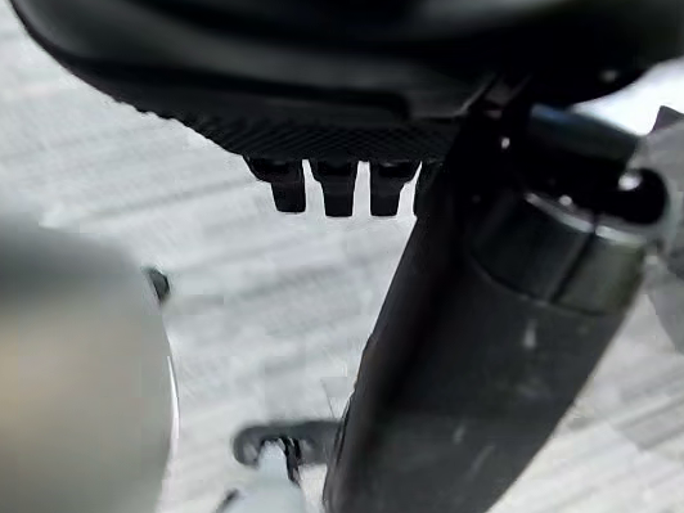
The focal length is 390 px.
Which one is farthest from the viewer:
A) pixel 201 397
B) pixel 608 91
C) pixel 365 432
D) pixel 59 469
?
pixel 201 397

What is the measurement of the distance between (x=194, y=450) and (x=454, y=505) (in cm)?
59.8

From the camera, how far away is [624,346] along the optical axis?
68.3cm

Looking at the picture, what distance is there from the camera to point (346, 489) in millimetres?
76

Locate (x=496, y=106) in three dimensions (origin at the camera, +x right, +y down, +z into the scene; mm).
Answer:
(21, -21, 53)

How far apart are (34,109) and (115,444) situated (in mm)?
645

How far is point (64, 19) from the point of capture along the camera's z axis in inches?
2.01

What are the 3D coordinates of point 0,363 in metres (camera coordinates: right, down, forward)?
(-0.092, 0.029, 0.110)

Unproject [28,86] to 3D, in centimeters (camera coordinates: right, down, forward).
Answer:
(-44.6, -24.2, 59.0)

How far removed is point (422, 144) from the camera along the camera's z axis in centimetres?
7.1

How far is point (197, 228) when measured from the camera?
0.597 m

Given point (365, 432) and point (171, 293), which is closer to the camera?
point (365, 432)

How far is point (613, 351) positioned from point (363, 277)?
49.1 cm

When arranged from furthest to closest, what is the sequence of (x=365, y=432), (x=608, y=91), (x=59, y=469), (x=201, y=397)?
1. (x=201, y=397)
2. (x=59, y=469)
3. (x=365, y=432)
4. (x=608, y=91)

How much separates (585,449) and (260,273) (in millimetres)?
655

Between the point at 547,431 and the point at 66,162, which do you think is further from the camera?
the point at 66,162

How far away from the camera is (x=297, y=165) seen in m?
0.112

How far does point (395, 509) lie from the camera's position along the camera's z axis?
7.1 centimetres

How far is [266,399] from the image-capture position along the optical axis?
0.584m

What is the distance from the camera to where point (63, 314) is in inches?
5.02

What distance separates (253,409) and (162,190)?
1.151 ft

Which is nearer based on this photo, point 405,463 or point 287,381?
point 405,463

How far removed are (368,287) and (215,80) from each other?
0.574 m
